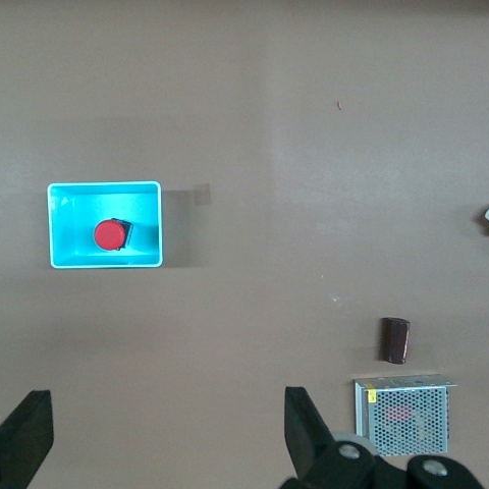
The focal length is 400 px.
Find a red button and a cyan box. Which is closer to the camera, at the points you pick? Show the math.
Red button: at (110, 235), depth ≈ 46.6 cm
Cyan box: at (104, 188), depth ≈ 52.3 cm
Comparison: 46.6 < 52.3
Closer: red button
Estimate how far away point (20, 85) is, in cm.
55.4
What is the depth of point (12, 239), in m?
0.572
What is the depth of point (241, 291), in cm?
57.3
